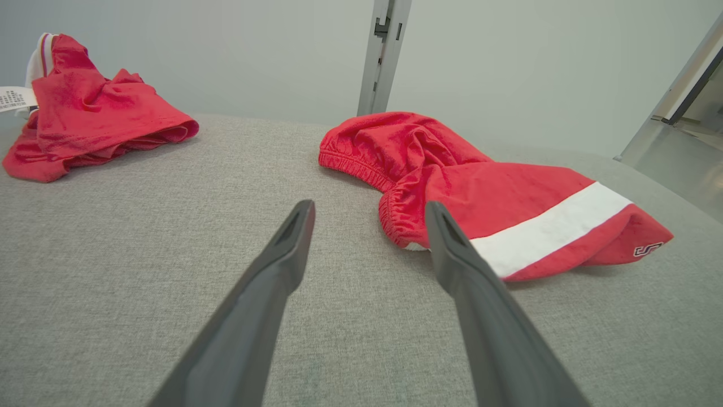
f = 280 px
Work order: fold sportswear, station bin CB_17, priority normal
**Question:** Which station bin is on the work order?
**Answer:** CB_17

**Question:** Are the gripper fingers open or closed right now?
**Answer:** open

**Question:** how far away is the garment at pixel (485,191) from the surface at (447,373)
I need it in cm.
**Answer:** 14.9 centimeters

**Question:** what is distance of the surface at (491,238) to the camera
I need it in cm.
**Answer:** 21.6 centimeters

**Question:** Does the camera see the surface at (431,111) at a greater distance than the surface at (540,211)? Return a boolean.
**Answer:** True

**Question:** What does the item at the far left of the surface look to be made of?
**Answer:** It looks like it's made of soft fabric.

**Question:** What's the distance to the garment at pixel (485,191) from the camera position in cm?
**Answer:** 24.5 centimeters

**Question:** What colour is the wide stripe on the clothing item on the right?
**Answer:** The wide stripe is white.

